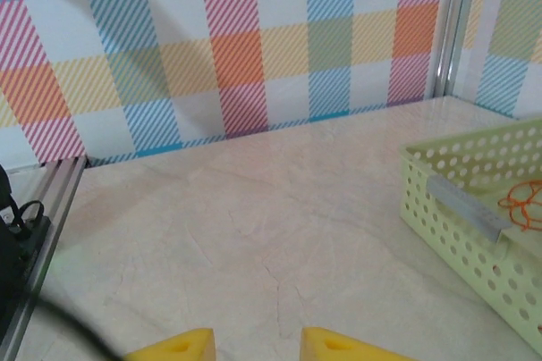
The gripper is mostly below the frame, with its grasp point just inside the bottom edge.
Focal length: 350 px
### To grab the yellow-green basket at (470, 230), do I steer left or right?
right

### How far is the yellow-green basket at (470, 230) beyond where the jaws currently end, along the gripper axis (millimetres)? Number only.
172

